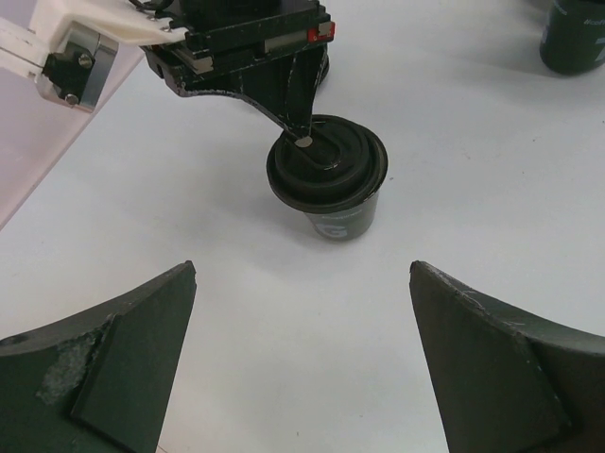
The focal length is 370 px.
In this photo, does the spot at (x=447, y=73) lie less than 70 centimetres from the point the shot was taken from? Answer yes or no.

Yes.

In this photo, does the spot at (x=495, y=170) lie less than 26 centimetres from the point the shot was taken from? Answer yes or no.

No.

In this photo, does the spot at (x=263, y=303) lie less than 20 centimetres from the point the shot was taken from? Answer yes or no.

No.

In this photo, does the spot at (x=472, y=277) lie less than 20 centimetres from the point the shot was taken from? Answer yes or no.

No.

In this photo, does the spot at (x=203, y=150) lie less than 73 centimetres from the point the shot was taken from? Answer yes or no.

Yes.

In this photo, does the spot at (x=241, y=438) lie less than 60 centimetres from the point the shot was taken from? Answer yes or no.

Yes.

